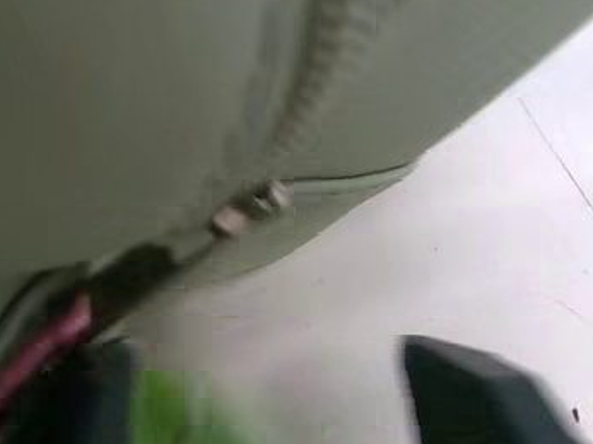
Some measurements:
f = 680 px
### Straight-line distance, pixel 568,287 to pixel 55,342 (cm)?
13.9 cm

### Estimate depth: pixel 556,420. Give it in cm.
Roughly 7.6 cm from the viewpoint.

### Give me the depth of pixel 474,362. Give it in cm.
About 8.8 cm from the camera.

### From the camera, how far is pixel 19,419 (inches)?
Its depth is about 2.7 in.

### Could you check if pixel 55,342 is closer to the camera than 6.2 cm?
no

